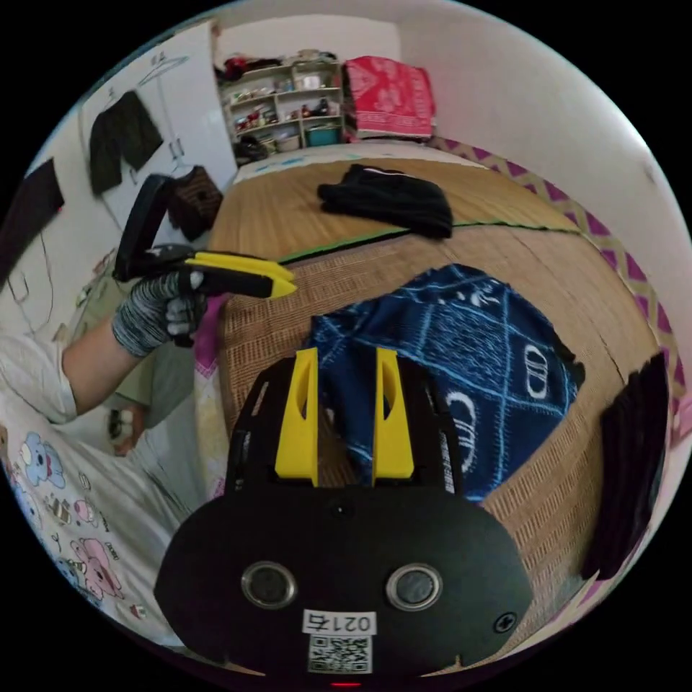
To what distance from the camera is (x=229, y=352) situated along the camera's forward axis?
0.25 meters

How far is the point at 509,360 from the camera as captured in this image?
217 millimetres

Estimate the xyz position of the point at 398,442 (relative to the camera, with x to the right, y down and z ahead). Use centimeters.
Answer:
(1.9, 3.3, 6.8)

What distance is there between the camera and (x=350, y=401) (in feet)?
0.65

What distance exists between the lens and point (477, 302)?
259mm

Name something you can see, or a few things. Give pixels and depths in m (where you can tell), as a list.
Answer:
- black bundled garment [390, 195]: 0.385 m
- woven straw mat bed [577, 288]
- folded blue patterned long sleeve [469, 346]: 0.226 m

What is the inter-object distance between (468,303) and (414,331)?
0.11m

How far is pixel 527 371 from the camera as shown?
209mm

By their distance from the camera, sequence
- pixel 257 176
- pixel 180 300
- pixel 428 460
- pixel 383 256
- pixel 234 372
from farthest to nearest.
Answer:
pixel 257 176
pixel 383 256
pixel 234 372
pixel 180 300
pixel 428 460

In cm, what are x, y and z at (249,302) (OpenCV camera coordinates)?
(-15.5, -7.7, 29.4)

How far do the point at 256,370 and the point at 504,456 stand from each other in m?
0.31

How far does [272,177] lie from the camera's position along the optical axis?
691mm

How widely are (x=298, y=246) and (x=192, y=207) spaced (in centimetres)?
179.7

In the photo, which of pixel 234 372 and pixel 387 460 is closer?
pixel 387 460

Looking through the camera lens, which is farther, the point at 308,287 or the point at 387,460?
the point at 308,287

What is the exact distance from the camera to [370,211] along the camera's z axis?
1.262 ft

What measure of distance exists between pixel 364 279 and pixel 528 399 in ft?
0.95

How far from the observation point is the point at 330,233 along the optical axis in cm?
37.5
